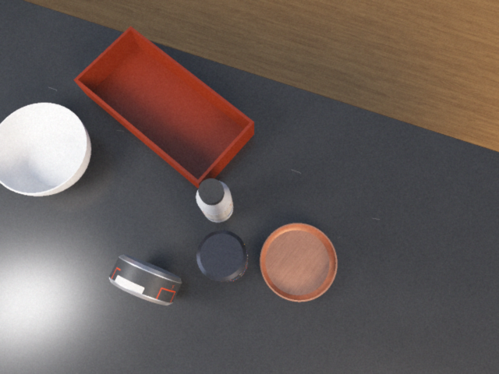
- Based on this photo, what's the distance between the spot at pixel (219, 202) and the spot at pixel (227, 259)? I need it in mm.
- approx. 85 mm
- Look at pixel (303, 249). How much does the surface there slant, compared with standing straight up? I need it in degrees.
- approx. 90°
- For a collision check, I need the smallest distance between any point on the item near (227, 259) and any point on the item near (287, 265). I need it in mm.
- approx. 16 mm
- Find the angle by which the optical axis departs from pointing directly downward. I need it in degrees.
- approx. 14°
